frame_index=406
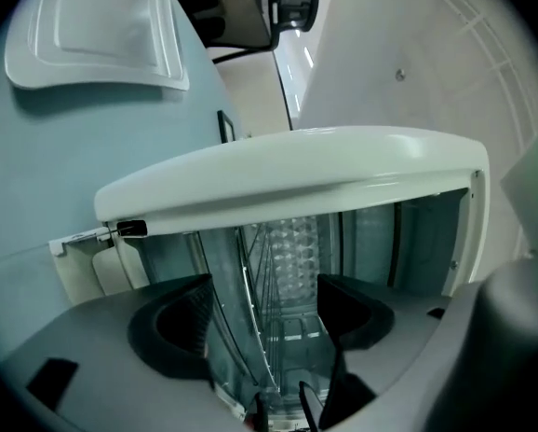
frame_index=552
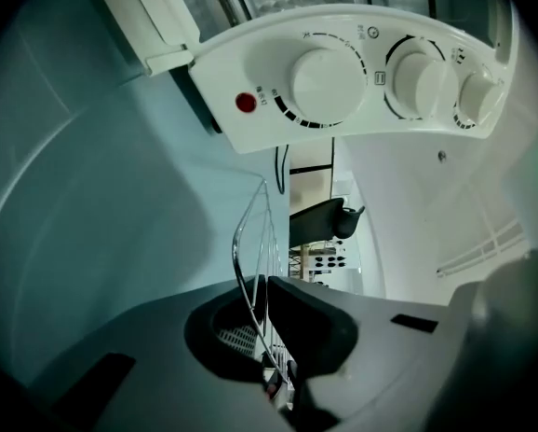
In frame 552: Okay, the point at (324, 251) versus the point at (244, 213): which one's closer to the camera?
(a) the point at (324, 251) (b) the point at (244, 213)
b
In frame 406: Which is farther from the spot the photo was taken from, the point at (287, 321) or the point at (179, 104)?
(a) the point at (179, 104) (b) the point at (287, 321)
b
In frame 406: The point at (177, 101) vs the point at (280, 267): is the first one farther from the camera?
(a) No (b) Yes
a
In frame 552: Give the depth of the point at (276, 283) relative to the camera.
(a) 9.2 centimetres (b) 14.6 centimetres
a
